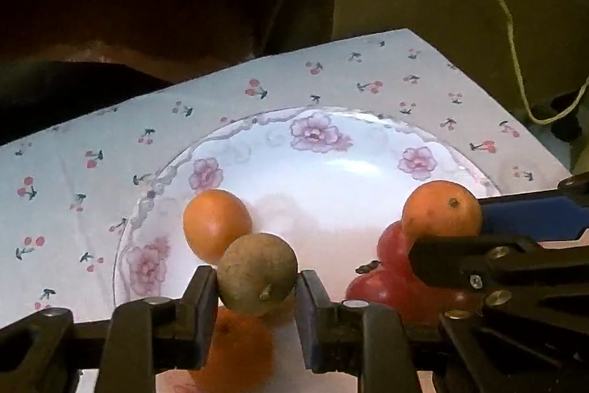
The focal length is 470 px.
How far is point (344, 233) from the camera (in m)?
0.231
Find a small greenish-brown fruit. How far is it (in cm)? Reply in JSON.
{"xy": [258, 266], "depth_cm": 14.8}
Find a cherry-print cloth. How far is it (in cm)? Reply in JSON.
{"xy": [0, 237], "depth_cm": 24.0}
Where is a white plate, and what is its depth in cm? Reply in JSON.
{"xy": [322, 179], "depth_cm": 24.9}
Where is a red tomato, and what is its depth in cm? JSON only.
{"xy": [392, 245], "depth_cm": 19.5}
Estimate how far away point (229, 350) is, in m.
0.165
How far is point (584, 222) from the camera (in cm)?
13.4
